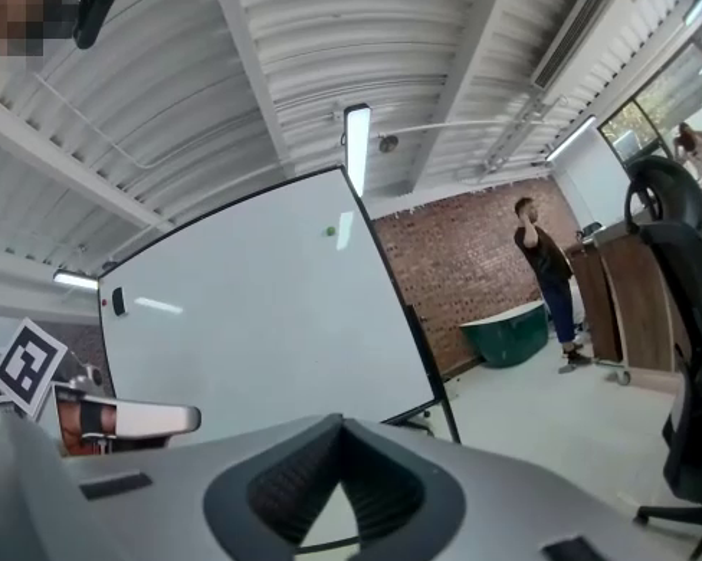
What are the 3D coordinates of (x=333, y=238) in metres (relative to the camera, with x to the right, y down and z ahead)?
(-0.060, -0.144, 0.731)

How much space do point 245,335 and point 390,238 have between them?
2700 mm

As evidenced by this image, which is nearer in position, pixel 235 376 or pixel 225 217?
pixel 235 376

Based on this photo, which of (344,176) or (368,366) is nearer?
(368,366)

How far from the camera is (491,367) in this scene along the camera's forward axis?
2.497 meters

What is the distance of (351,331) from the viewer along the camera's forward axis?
66.3cm

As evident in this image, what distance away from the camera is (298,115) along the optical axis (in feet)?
5.431

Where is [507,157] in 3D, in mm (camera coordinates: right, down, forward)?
(2452, -1976, 2855)

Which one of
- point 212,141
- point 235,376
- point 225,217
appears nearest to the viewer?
point 235,376

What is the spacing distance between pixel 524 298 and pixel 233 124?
422.2 centimetres

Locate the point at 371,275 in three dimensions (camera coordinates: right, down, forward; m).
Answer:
(0.068, -0.017, 0.707)

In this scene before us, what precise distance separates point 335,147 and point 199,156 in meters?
1.335

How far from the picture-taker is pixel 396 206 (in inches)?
125.23

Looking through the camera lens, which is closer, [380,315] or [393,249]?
[380,315]

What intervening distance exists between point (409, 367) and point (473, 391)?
2.160 meters

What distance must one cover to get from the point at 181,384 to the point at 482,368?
319.8 centimetres

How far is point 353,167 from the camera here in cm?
198.1

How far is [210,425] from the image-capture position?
55.6cm

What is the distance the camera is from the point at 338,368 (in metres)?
0.634

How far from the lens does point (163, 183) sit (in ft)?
5.196

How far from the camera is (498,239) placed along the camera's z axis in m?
3.116

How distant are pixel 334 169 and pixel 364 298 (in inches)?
20.05

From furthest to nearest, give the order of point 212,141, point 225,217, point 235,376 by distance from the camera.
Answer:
point 212,141 → point 225,217 → point 235,376
